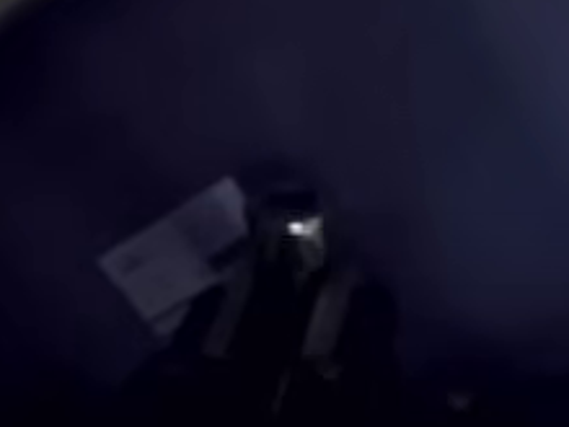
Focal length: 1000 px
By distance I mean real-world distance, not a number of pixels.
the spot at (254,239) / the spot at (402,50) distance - 4.3 centimetres
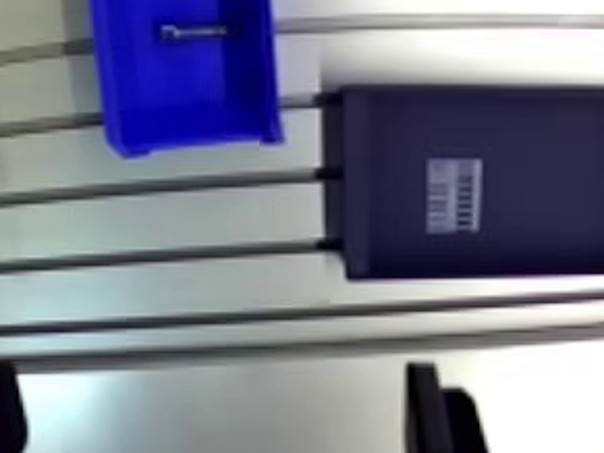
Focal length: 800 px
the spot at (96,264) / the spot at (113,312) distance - 3.7 centimetres
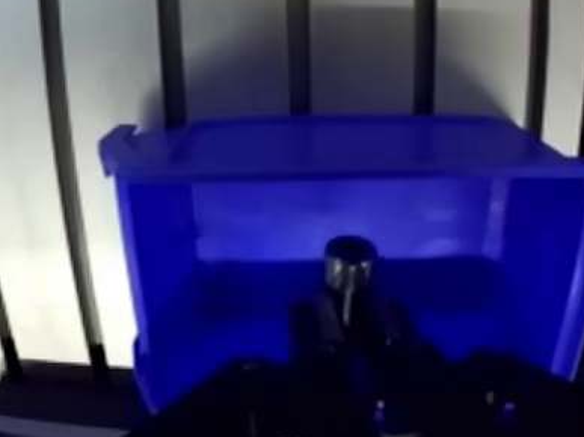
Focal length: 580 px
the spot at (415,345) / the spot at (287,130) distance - 9.8 centimetres
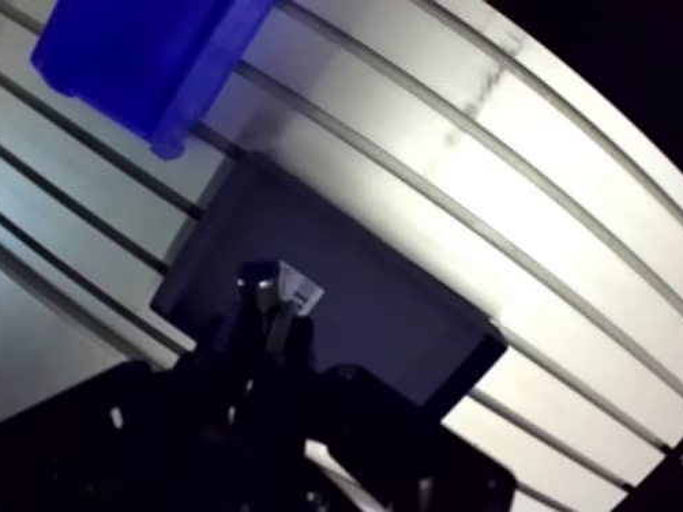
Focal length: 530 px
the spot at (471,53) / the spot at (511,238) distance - 12.5 centimetres
